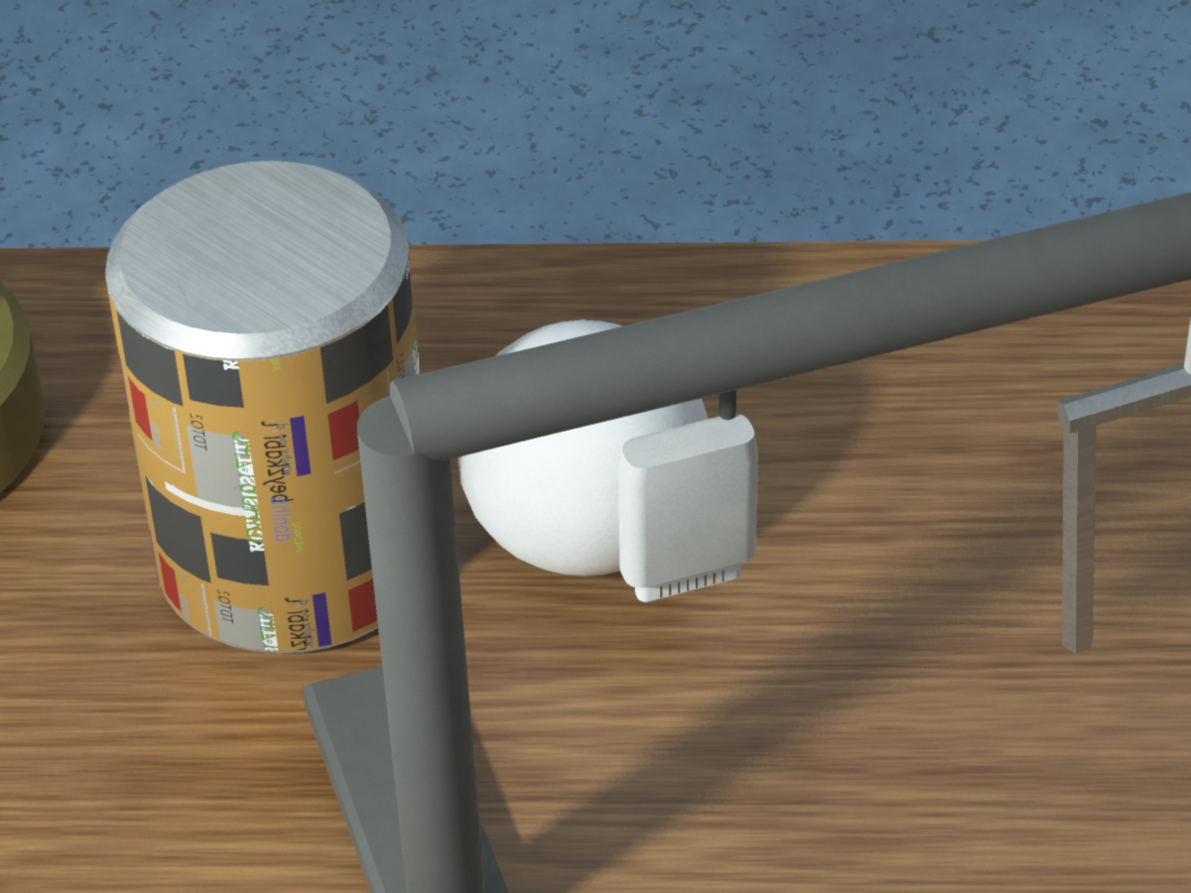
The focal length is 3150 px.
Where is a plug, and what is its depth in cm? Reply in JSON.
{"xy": [688, 506], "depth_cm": 66.6}
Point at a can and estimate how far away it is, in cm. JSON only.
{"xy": [261, 392], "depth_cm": 75.1}
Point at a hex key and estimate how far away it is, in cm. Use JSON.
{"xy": [1082, 482], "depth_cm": 71.1}
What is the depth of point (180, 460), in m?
0.78
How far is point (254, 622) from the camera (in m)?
0.81
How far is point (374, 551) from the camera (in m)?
0.66
